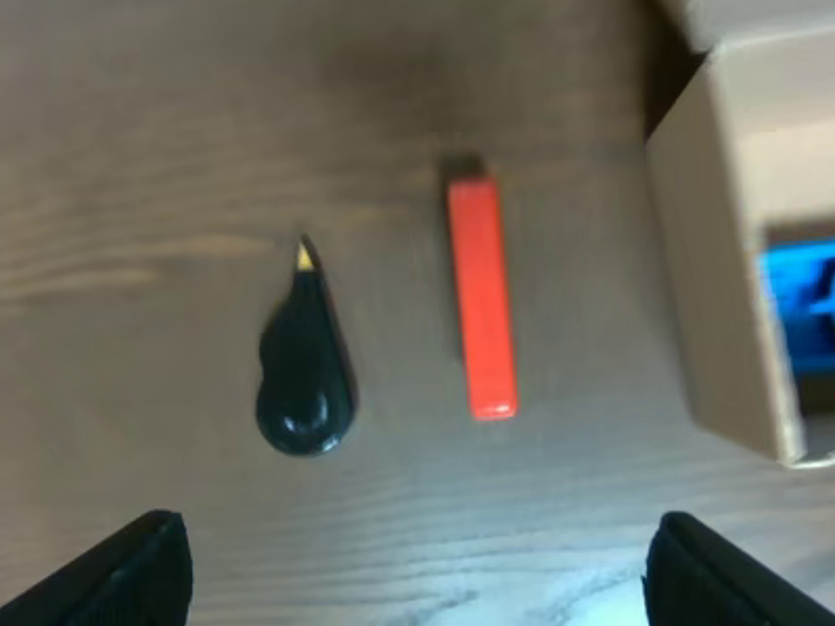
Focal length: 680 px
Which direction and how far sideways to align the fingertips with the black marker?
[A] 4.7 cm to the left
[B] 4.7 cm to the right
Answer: A
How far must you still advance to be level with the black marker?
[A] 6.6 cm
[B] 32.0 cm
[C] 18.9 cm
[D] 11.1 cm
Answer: C
